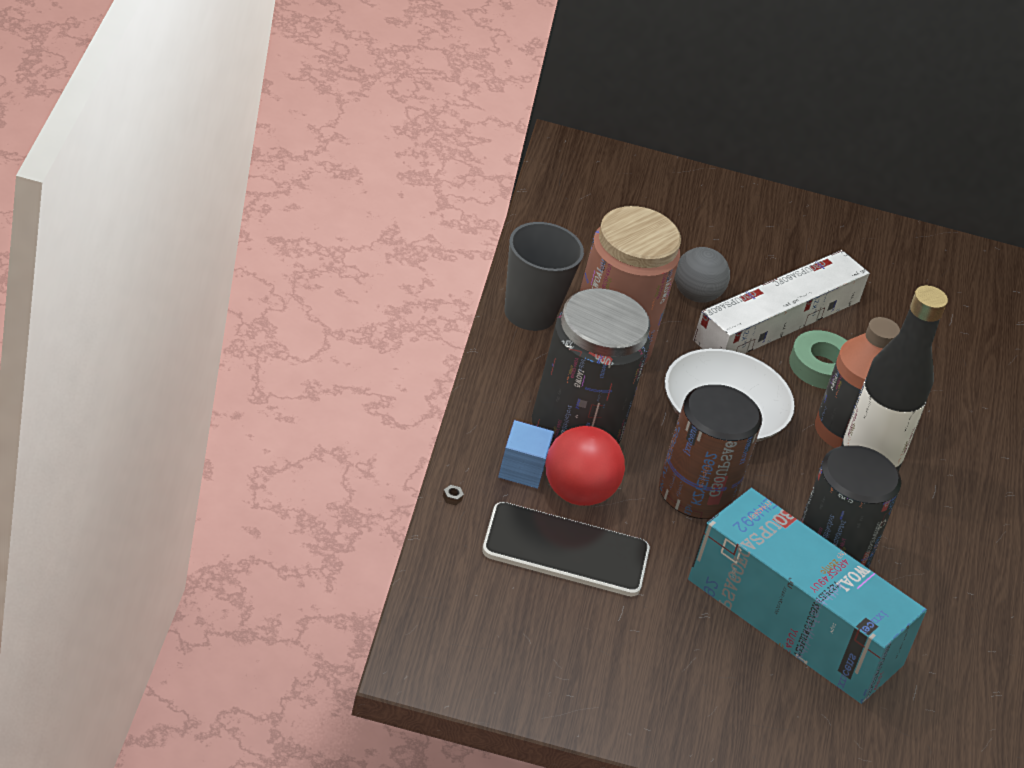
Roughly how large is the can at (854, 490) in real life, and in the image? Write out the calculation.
Real size ≈ 9.3 cm
Opposite edges: (834, 544), (871, 449)
Size in pixels = √((871 - 834)² + (544 - 449)²) = 102 px
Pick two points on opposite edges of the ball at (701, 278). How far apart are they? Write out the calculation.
Real size ≈ 5.4 cm
Opposite edges: (695, 300), (710, 248)
Size in pixels = √((710 - 695)² + (300 - 248)²) = 54 px
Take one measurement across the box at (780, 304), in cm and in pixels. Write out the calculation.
Real size ≈ 5.6 cm
Opposite edges: (770, 281), (792, 331)
Size in pixels = √((792 - 770)² + (331 - 281)²) = 55 px
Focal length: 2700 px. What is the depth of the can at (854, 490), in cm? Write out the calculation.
Distance from the camera = focal length · real size / size in pixels = 2700 · 9.3 / 102 = 246.2 cm
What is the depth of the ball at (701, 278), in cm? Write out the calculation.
Distance from the camera = focal length · real size / size in pixels = 2700 · 5.4 / 54 = 270.0 cm
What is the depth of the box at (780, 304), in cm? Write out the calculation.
Distance from the camera = focal length · real size / size in pixels = 2700 · 5.6 / 55 = 274.9 cm
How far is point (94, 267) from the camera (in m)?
2.27
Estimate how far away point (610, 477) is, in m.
2.45
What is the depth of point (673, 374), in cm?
261.9
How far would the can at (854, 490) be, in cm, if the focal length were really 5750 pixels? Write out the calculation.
Distance from the camera = focal length · real size / size in pixels = 5750 · 9.3 / 102 = 524.3 cm
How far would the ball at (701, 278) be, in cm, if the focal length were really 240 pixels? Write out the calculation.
Distance from the camera = focal length · real size / size in pixels = 240 · 5.4 / 54 = 24.0 cm
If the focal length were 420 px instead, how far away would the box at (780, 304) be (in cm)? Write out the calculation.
Distance from the camera = focal length · real size / size in pixels = 420 · 5.6 / 55 = 42.8 cm
